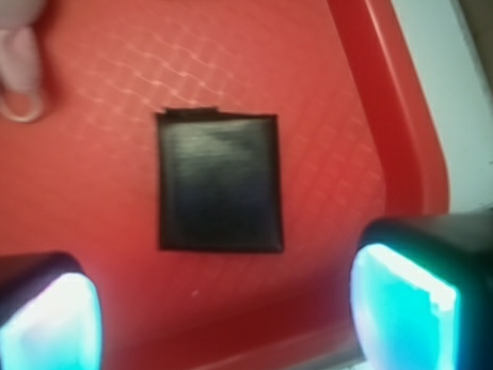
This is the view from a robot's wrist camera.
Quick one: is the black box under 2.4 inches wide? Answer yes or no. Yes.
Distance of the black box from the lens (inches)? Roughly 4.5 inches.
